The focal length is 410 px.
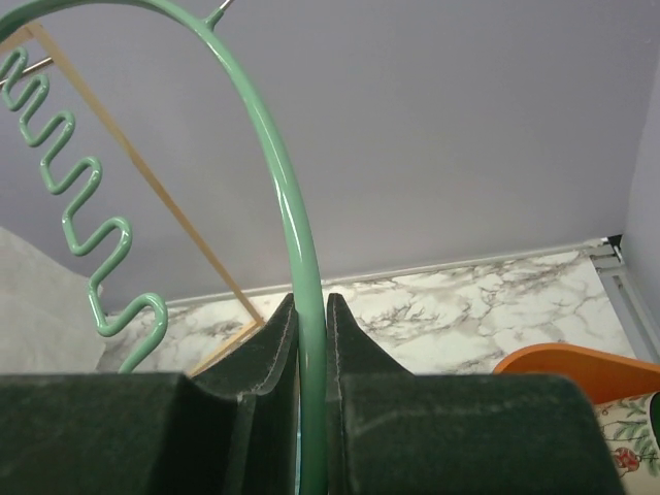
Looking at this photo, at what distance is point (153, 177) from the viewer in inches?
22.19

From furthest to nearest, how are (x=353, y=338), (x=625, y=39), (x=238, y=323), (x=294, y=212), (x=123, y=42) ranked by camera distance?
(x=238, y=323) > (x=123, y=42) > (x=625, y=39) > (x=294, y=212) > (x=353, y=338)

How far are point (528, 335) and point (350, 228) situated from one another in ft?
1.16

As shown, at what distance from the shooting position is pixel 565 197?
0.67 m

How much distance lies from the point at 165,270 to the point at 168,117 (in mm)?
396

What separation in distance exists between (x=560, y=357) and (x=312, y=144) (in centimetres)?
45.4

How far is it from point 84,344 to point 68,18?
1.603 ft

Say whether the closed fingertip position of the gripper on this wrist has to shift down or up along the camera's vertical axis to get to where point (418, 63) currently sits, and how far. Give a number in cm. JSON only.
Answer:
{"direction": "up", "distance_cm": 27.2}

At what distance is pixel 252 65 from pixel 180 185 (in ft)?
0.90

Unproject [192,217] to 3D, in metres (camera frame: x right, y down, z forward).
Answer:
(-0.274, -0.064, 0.790)

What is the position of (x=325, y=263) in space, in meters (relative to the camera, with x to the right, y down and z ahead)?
(-0.015, 0.029, 0.842)

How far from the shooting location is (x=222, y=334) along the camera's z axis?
33.61 inches

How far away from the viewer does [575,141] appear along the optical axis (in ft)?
1.97

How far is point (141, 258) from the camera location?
0.90 m

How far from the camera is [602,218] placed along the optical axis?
2.270ft

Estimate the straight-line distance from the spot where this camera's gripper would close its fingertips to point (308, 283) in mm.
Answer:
25

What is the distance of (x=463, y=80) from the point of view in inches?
21.88

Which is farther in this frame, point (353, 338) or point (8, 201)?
point (8, 201)

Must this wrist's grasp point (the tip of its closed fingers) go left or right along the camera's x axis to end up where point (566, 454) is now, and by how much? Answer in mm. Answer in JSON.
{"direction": "right", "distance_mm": 24}

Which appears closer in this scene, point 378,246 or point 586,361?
point 586,361

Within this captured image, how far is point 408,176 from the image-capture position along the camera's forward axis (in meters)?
0.68

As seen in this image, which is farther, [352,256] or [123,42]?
[352,256]

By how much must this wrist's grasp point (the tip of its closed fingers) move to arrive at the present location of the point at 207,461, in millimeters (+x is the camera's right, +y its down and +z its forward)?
(-10, 7, -99)

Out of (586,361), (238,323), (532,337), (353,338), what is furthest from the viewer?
(238,323)

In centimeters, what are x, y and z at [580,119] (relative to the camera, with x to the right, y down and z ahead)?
(35.6, -18.8, 57.6)

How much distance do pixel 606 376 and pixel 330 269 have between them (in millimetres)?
528

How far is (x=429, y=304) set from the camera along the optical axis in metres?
0.74
